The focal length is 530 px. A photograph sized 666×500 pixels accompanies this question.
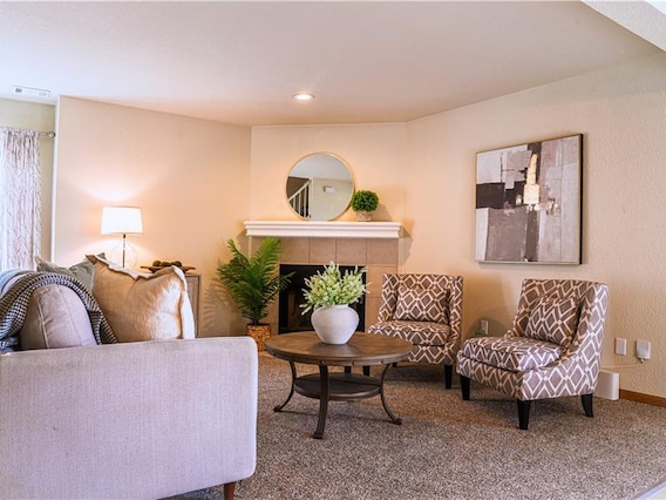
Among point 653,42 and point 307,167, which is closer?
point 653,42

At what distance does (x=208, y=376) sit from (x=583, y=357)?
2.34 m

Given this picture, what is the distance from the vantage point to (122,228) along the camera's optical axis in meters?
4.72

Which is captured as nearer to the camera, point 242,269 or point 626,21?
point 626,21

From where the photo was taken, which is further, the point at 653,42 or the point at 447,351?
the point at 447,351

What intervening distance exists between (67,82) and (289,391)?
3.09 m

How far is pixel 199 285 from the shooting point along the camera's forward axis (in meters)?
5.30

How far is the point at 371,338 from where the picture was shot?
11.0 feet

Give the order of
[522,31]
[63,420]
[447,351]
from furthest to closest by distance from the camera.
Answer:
1. [447,351]
2. [522,31]
3. [63,420]

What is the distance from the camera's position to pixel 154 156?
5.26 m

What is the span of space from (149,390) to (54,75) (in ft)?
11.3

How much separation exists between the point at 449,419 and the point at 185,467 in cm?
181

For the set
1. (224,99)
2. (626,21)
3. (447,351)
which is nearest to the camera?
(626,21)

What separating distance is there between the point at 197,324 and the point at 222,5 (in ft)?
11.0

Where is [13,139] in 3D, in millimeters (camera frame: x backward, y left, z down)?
(-4878, 2949, -1022)

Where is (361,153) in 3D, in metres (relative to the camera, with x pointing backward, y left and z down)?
(-5.53, -0.30, -1.00)

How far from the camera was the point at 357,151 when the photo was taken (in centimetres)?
553

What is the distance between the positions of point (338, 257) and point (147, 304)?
3.61 m

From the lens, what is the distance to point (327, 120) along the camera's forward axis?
543cm

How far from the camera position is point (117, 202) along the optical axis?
16.6 ft

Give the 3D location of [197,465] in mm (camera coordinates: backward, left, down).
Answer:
(-1876, 479, 761)

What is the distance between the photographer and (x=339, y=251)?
5.53 m

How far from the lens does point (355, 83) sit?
422cm
